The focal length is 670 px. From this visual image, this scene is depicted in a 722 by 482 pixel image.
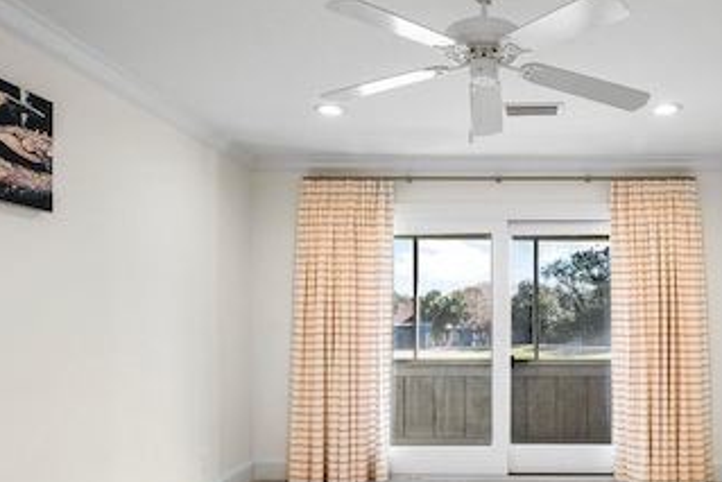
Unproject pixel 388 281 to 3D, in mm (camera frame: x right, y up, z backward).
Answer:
(226, -308, -4980)

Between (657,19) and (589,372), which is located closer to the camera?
(657,19)

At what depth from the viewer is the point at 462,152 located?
15.7ft

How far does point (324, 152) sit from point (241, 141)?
0.57 metres

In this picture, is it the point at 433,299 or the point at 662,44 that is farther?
the point at 433,299

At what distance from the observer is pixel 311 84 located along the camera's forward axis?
3.57 meters

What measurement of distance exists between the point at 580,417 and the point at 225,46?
3461 millimetres

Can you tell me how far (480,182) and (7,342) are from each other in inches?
126

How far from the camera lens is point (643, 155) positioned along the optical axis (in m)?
4.55

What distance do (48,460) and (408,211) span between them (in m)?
2.89

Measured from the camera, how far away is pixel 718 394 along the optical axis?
4383mm

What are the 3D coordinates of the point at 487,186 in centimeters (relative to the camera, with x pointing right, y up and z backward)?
(97, 41, -500)

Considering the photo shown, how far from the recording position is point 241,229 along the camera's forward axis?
509 cm

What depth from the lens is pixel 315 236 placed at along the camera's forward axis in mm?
5064

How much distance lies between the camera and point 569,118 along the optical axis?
12.6ft

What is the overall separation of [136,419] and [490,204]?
2753mm

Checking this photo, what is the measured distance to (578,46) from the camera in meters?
2.83

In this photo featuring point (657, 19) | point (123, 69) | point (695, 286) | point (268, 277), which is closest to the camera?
point (657, 19)

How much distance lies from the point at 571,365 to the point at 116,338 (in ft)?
10.0

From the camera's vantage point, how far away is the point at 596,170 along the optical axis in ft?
15.7

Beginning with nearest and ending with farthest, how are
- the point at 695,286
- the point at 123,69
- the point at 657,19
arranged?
the point at 657,19, the point at 123,69, the point at 695,286

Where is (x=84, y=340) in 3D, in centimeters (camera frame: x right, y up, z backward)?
(-121, -47, -332)

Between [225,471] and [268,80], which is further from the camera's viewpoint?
[225,471]
